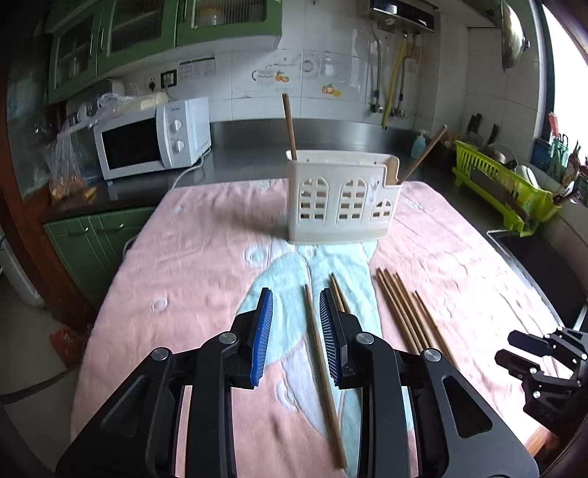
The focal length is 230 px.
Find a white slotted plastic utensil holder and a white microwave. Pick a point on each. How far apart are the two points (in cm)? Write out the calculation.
White slotted plastic utensil holder: pixel (341, 195), depth ≈ 33.6 cm
White microwave: pixel (170, 135), depth ≈ 63.0 cm
Offset across the image ≈ 57.5 cm
Depth offset = 63.0 − 33.6 = 29.4 cm
Distance = √(offset across the image² + depth offset²) = √(57.5² + 29.4²) = 64.6 cm
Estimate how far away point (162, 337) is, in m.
0.226
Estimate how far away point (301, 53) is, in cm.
80.1
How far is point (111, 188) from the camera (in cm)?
63.5
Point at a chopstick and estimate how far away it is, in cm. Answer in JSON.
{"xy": [331, 412], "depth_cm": 17.4}
